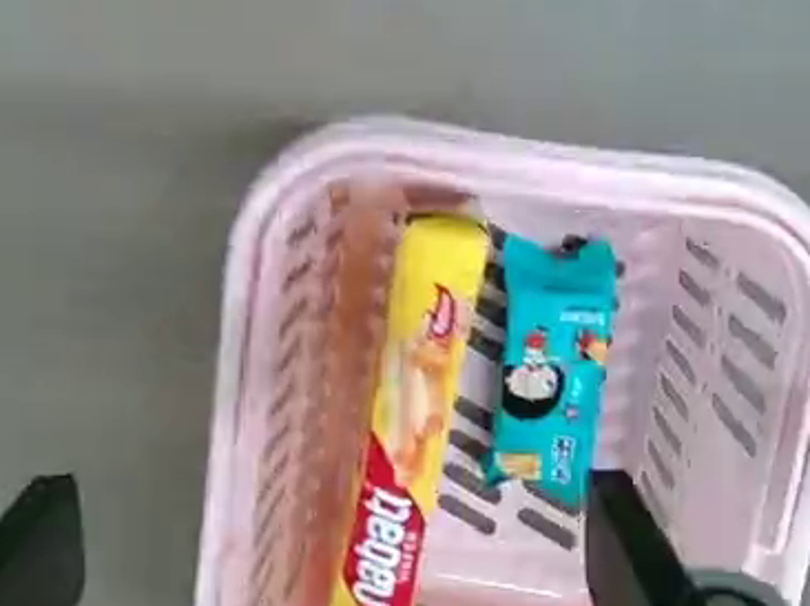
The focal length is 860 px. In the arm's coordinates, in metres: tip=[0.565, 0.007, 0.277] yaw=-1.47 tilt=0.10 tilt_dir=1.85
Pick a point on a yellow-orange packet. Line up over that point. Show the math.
Yellow-orange packet: pixel (403, 474)
Where the gripper would land: (412, 260)
Error right in the image ≈ -0.004 m
Error up in the image ≈ -0.087 m
Image right, in the arm's axes = (cos(yaw), sin(yaw)) = (cos(-1.47), sin(-1.47)) = (0.101, -0.995)
Image up, in the arm's axes = (-sin(yaw), cos(yaw)) = (0.995, 0.101)
Move = error right × image right + error up × image up = -0.004 × (0.101, -0.995) + (-0.087) × (0.995, 0.101) = (-0.087, -0.005) m
Goal = tip + move = (0.565, 0.007) + (-0.087, -0.005) = (0.478, 0.002) m
Length of the move = √((-0.087)² + (-0.005)²) = 0.087 m
Already lined up (within 0.02 m)? 0.087 ≥ 0.02, so no
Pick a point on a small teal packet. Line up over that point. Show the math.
Small teal packet: pixel (549, 366)
Where the gripper would land: (412, 260)
Error right in the image ≈ 0.058 m
Error up in the image ≈ -0.062 m
Image right, in the arm's axes = (cos(yaw), sin(yaw)) = (cos(-1.47), sin(-1.47)) = (0.101, -0.995)
Image up, in the arm's axes = (-sin(yaw), cos(yaw)) = (0.995, 0.101)
Move = error right × image right + error up × image up = 0.058 × (0.101, -0.995) + (-0.062) × (0.995, 0.101) = (-0.056, -0.064) m
Goal = tip + move = (0.565, 0.007) + (-0.056, -0.064) = (0.509, -0.057) m
Length of the move = √((-0.056)² + (-0.064)²) = 0.085 m
Already lined up (within 0.02 m)? 0.085 ≥ 0.02, so no
